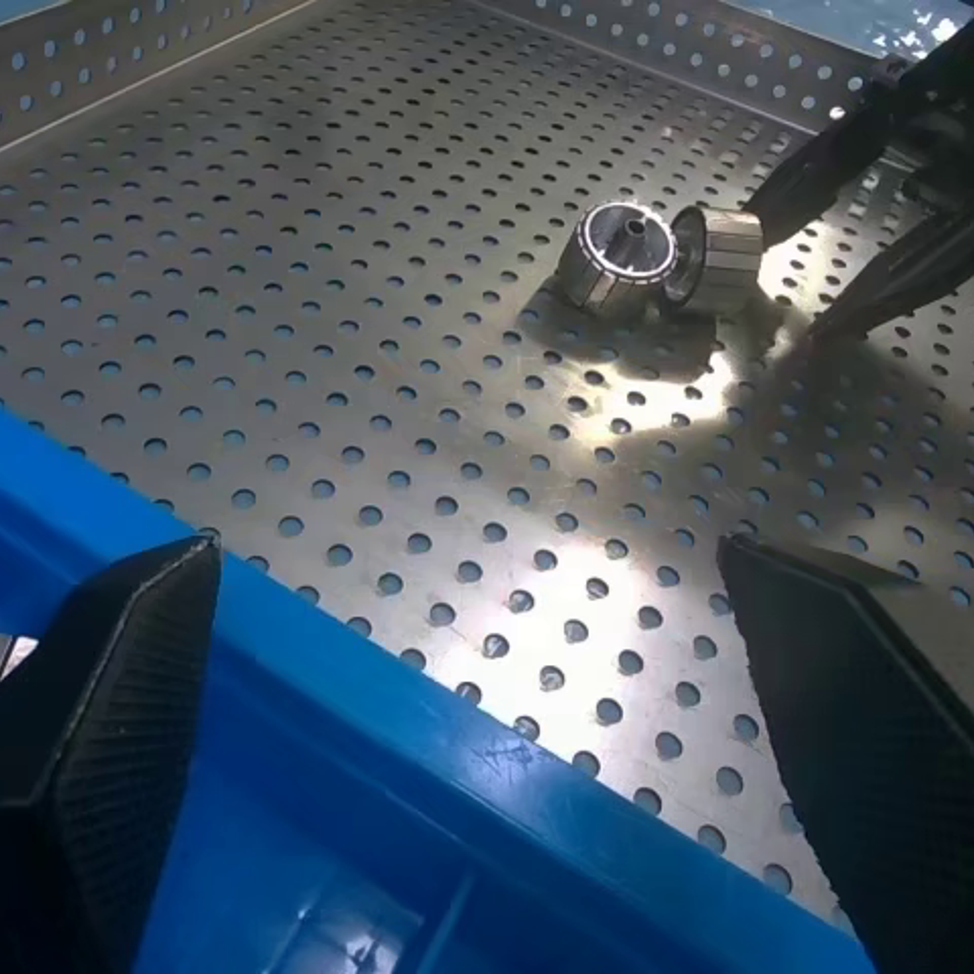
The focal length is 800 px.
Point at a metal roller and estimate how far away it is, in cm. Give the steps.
Position in the image: (713, 279)
Opposite edges: (706, 312), (720, 210)
Apparent size = √((720 − 706)² + (312 − 210)²) = 103 px
Real size ≈ 3.4 cm
Distance from the camera = focal length × real size / apparent size = 800 × 3.4 / 103 = 26.4 cm
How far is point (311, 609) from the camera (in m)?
0.122
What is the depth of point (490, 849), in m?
0.111
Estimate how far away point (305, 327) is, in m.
0.251
